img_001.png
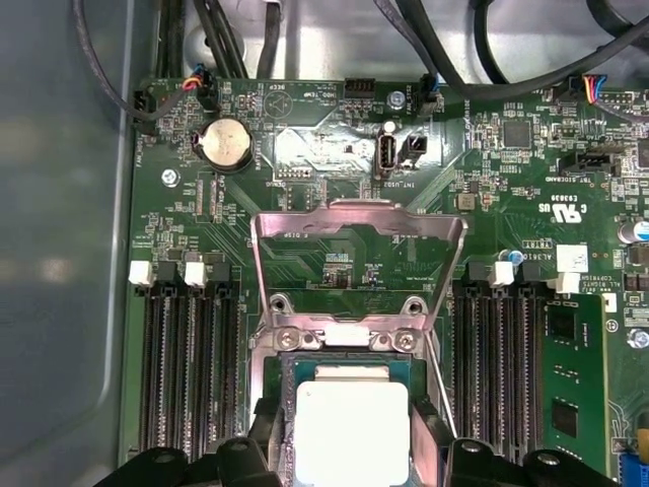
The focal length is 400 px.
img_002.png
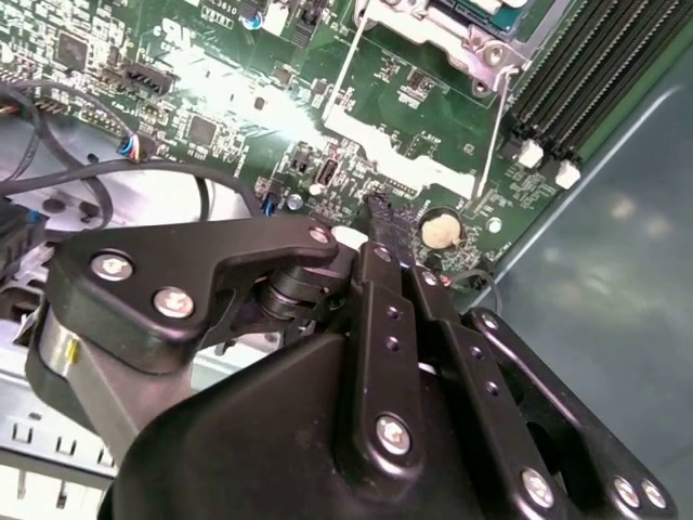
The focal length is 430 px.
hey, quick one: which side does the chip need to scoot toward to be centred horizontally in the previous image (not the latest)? left
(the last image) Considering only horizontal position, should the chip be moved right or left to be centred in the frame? right
